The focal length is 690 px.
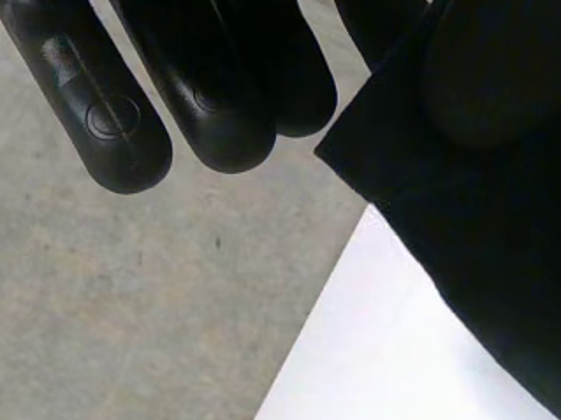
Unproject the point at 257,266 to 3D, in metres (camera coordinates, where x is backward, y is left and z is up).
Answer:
(-0.594, 0.019, -0.047)

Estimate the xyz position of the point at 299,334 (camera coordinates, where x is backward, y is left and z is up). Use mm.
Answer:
(-600, -17, -107)

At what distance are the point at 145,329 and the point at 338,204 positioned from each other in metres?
0.194

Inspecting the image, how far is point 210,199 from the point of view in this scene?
580 mm

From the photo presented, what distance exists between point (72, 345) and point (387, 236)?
27.2cm

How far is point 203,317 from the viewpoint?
0.591 m

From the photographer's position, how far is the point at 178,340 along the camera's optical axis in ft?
1.937

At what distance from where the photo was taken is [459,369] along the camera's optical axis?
34.2 cm

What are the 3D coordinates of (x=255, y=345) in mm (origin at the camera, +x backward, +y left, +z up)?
(-602, 21, -116)

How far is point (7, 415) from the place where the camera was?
0.574 metres

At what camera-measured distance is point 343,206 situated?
0.600m

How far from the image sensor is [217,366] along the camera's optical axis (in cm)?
59.9

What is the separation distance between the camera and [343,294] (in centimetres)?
54.8

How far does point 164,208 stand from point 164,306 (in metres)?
0.083

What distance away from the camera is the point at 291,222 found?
1.949ft
